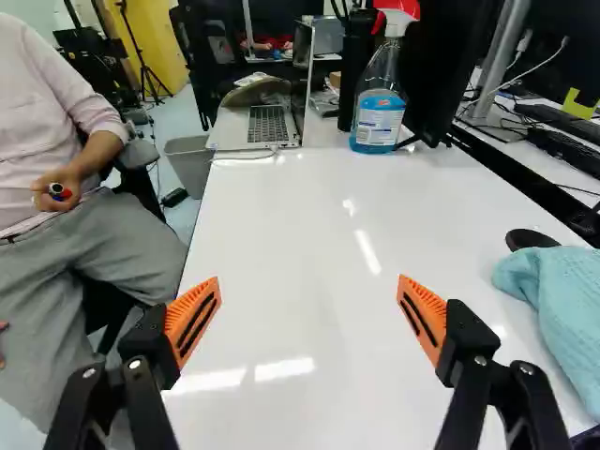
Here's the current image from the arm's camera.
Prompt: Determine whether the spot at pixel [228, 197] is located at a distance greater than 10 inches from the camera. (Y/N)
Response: Y

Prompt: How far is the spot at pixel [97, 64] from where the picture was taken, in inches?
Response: 91.6

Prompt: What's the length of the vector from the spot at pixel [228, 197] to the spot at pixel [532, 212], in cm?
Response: 52.7

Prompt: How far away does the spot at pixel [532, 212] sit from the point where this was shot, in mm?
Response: 376

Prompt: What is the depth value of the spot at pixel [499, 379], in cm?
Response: 10.1

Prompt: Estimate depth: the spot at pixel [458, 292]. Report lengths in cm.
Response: 26.4

